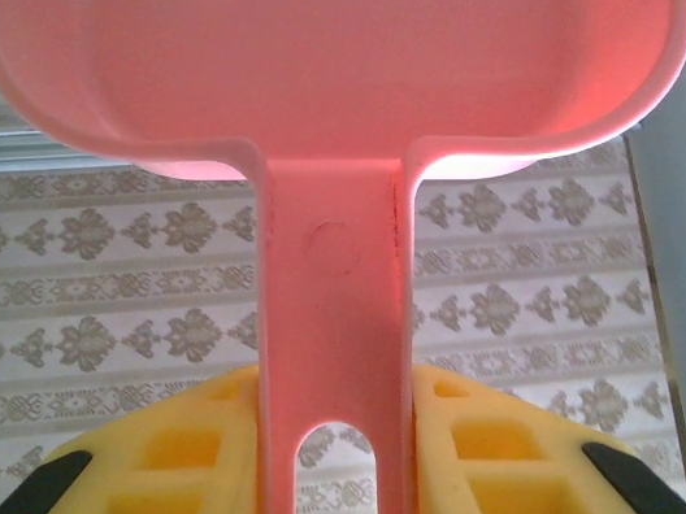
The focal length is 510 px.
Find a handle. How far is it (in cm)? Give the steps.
Pixel: (337, 234)
Edges: (260, 338), (411, 337)
Size in the image = √((411 - 260)² + (338 - 337)²) = 151 px
True size ≈ 2.4 cm
Distance = focal length · true size / size in the image = 510 · 2.4 / 151 = 8.1 cm
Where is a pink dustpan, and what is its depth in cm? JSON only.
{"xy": [342, 48], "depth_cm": 12.1}
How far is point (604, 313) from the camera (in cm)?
70.2
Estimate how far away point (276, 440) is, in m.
0.079
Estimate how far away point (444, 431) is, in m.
0.068
